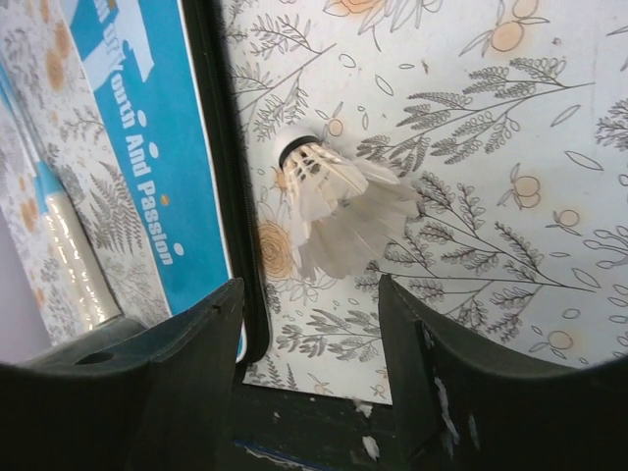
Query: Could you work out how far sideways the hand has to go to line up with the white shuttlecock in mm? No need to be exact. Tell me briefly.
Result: About 22 mm right, I think.
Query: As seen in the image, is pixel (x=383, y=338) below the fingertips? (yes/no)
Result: Yes.
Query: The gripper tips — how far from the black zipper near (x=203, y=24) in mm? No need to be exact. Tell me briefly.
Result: The black zipper is 178 mm away.
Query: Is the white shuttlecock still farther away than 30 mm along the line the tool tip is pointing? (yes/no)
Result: Yes.
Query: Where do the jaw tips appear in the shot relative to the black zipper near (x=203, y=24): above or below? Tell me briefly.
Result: In the shot, the jaw tips are below the black zipper near (x=203, y=24).
